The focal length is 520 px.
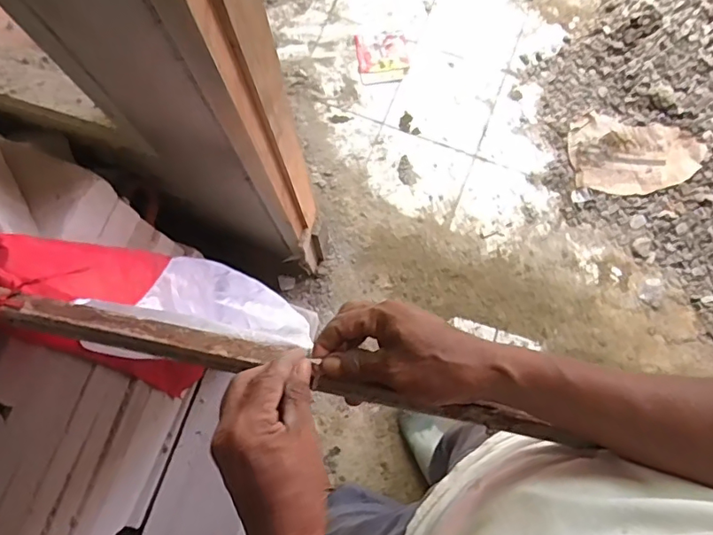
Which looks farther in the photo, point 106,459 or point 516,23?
point 516,23

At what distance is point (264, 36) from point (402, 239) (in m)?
0.931

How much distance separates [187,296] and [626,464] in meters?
0.579

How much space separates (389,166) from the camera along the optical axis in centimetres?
152.8

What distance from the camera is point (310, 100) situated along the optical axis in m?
1.576

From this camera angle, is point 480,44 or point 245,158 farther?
point 480,44

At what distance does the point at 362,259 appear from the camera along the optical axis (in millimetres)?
1451

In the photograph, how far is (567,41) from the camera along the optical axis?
1.583 meters

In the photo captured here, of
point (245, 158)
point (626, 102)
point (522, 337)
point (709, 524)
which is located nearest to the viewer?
point (709, 524)

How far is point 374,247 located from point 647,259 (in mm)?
754

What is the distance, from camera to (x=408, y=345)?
385mm

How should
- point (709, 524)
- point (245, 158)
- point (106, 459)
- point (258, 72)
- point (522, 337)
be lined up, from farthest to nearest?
point (522, 337) → point (106, 459) → point (245, 158) → point (258, 72) → point (709, 524)

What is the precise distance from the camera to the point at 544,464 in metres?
0.420

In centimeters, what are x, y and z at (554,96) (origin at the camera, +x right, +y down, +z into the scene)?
(58.6, -50.3, 154.7)

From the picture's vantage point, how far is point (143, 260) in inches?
26.37

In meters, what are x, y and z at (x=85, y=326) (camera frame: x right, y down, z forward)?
(-0.228, 0.050, 0.442)

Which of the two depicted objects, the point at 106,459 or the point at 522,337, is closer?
the point at 106,459

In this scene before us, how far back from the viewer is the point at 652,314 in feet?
4.645

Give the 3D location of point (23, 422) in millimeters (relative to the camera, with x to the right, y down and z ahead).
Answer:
(-407, 190, 642)

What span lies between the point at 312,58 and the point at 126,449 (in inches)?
47.28

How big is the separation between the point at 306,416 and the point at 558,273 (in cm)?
120.3

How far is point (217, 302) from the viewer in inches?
32.07

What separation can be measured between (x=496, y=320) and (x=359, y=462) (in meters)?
0.523
